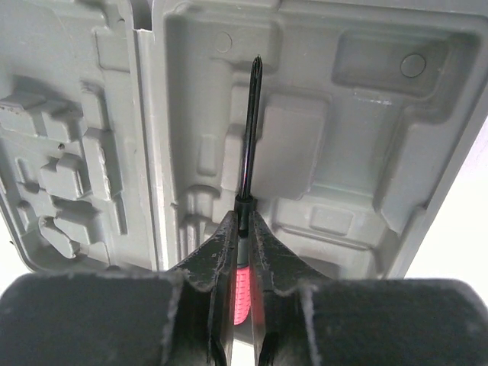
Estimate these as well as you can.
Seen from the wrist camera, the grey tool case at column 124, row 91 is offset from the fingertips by 5.7 cm to the left.
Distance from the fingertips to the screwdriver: 1.0 cm.
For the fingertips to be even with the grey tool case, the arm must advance 4.4 cm.
